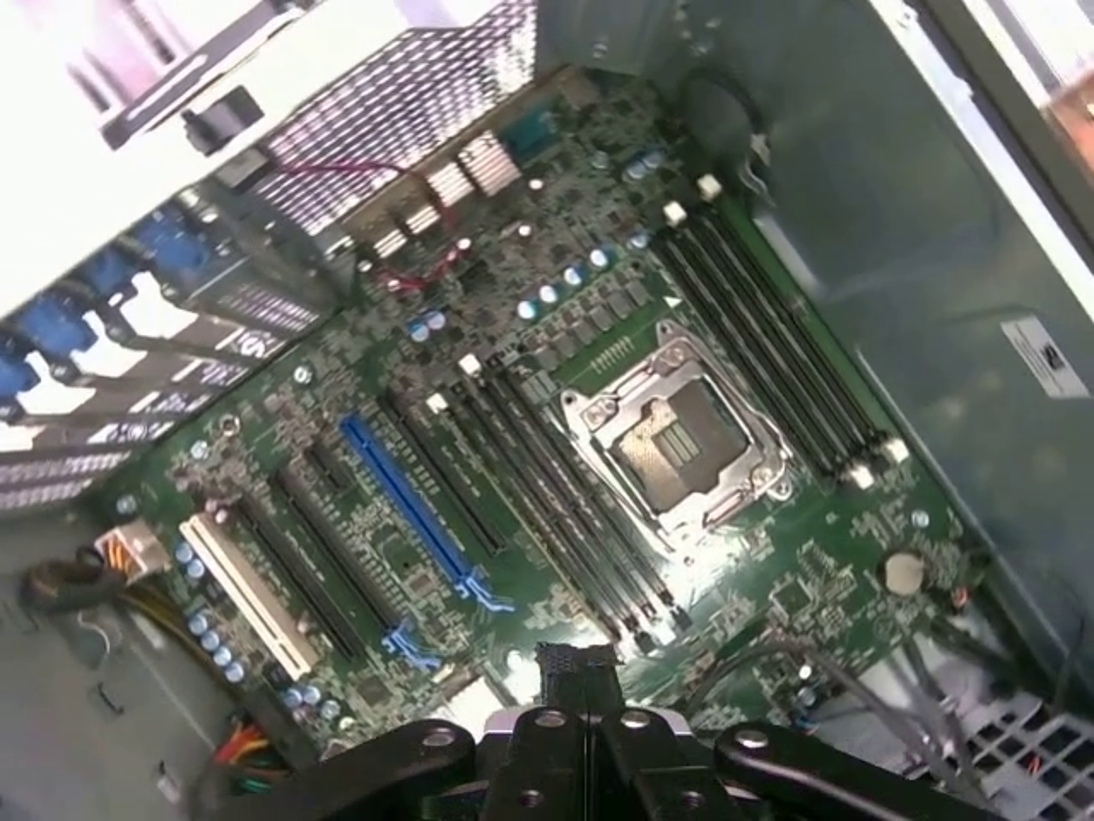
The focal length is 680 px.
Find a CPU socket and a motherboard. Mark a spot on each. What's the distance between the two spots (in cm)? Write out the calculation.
CPU socket: pixel (674, 437), depth: about 32.2 cm
Motherboard: pixel (599, 435), depth: about 31.5 cm
Gap in the image plane: about 3.7 cm
Depth gap = 32.2 - 31.5 = 0.7 cm
Distance = sqrt(gap in the image plane^2 + depth gap^2) = sqrt(3.7^2 + 0.7^2) = 3.8 cm
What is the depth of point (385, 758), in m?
0.094
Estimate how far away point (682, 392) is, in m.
0.320
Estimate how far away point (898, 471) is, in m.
0.329
